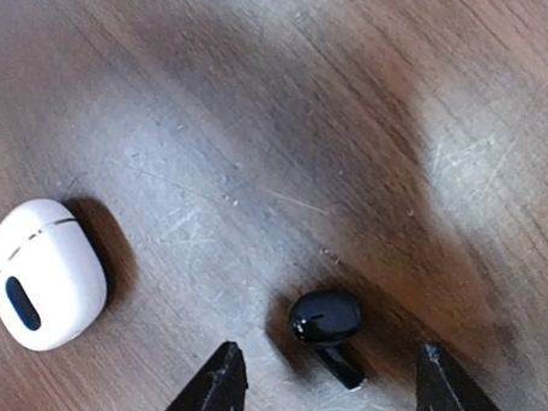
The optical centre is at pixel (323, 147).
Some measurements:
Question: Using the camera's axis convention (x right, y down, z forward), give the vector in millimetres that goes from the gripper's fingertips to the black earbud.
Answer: -1, -13, 1

